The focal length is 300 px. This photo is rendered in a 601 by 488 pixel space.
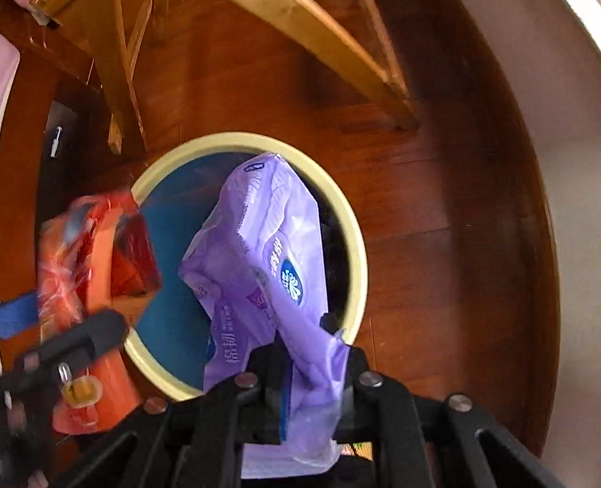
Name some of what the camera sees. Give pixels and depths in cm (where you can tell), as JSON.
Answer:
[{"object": "bin", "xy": [354, 222], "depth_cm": 21.1}, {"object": "purple wrapper", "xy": [265, 251]}]

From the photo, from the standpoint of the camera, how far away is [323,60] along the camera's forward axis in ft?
0.855

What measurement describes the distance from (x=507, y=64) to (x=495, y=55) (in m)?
0.037

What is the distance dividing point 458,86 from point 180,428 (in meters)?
0.633

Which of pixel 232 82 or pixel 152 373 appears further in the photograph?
pixel 232 82

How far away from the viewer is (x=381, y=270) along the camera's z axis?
457mm

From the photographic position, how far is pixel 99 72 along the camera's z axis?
9.13 inches

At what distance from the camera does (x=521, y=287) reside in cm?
41.6

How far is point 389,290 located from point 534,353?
32.6 centimetres

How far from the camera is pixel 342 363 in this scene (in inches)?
3.26

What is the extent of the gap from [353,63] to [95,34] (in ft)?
0.883

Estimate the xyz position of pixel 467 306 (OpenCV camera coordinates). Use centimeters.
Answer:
(28.2, 10.6, 43.3)

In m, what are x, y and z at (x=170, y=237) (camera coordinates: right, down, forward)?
(-0.145, -0.007, 0.306)

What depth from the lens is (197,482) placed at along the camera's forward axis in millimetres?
40

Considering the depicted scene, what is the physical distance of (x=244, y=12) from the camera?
531mm

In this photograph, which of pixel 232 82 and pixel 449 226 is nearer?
pixel 449 226

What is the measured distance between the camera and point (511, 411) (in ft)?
1.312

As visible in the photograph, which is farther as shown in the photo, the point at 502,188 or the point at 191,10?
the point at 191,10
